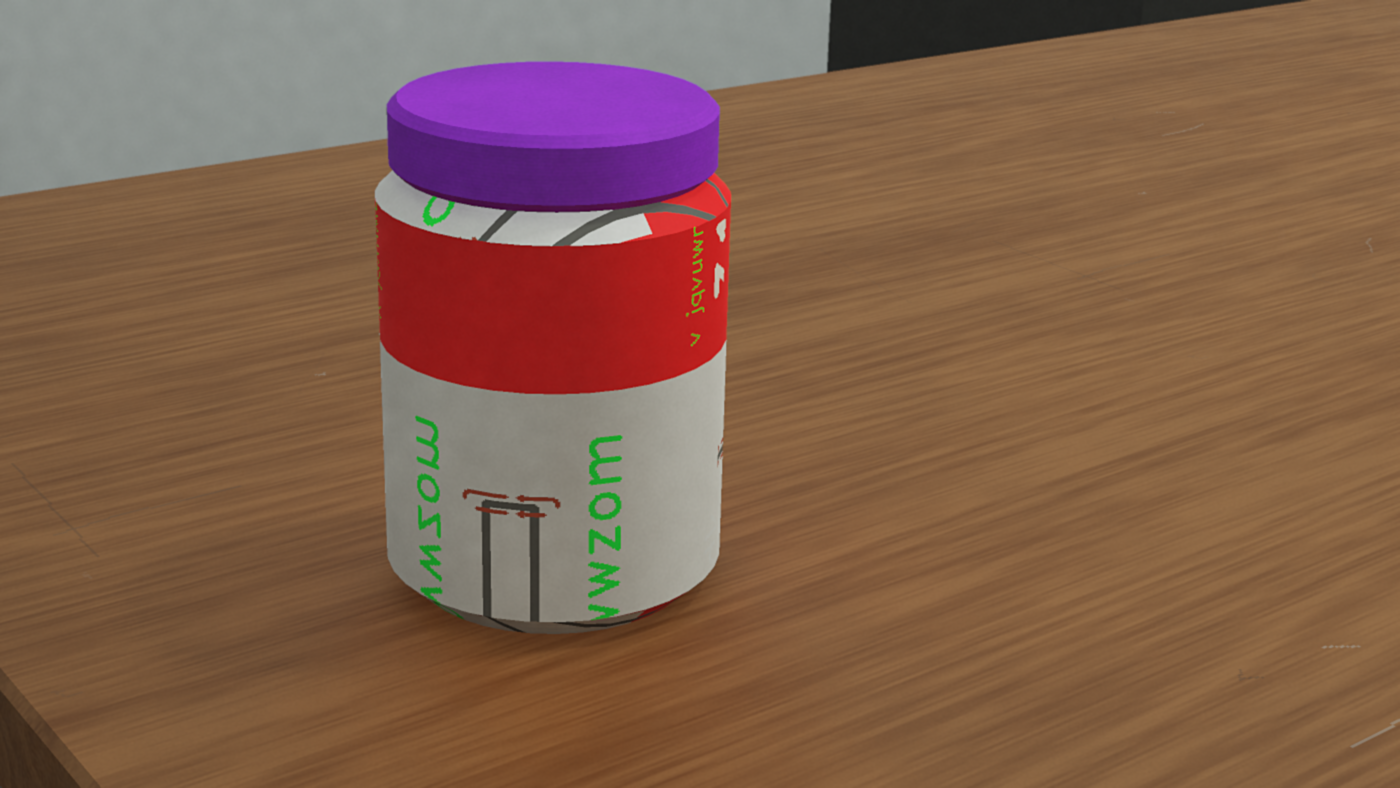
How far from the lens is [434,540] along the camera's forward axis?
1.338 ft

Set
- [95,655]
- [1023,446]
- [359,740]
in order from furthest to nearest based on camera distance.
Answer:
[1023,446]
[95,655]
[359,740]

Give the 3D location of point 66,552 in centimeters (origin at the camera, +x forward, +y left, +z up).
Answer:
(44.2, 14.0, -3.5)

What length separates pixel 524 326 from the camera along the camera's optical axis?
38.2cm

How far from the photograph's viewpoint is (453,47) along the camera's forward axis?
367.0 cm

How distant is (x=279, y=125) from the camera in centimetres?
357.1

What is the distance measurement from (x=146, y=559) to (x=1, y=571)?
0.100 feet

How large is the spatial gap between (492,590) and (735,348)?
0.184 m

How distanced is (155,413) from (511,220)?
0.178m

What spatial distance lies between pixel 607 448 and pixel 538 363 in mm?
23

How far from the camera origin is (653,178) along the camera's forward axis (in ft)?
1.253

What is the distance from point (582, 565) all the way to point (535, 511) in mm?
15

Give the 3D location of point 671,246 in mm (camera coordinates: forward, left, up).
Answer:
(386, 5, 28)

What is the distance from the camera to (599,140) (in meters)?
0.375

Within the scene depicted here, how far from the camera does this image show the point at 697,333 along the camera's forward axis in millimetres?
400

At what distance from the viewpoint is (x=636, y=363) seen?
0.390m

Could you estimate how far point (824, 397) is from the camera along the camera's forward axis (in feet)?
1.771

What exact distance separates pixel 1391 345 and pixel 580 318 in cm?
30.7

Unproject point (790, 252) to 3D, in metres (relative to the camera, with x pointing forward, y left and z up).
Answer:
(0.658, -0.030, 0.047)

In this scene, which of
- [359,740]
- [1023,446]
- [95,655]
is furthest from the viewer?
[1023,446]

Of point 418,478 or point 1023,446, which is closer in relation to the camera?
point 418,478
